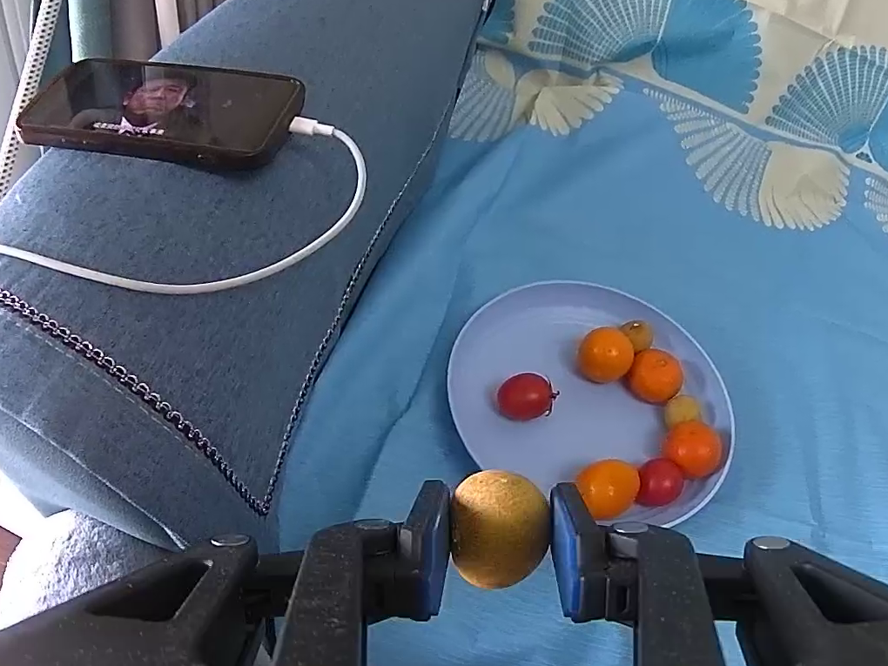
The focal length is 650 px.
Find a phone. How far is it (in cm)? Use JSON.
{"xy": [156, 110], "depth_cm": 28.1}
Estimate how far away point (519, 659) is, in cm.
31.8
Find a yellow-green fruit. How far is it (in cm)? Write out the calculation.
Location: (500, 519)
Endpoints: (501, 470), (501, 588)
Size in pixels = 588 - 470 = 118 px
Physical size ≈ 2.5 cm
Depth = focal length · physical size / size in pixels = 650 · 2.5 / 118 = 13.8 cm
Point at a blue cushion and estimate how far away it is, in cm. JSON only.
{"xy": [369, 16], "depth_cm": 42.8}
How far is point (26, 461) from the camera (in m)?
0.215
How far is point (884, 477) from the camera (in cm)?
43.3
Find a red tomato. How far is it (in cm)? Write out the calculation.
Location: (523, 397)
Endpoints: (496, 396), (556, 396)
Size in pixels = 556 - 496 = 60 px
Physical size ≈ 3.7 cm
Depth = focal length · physical size / size in pixels = 650 · 3.7 / 60 = 40.1 cm
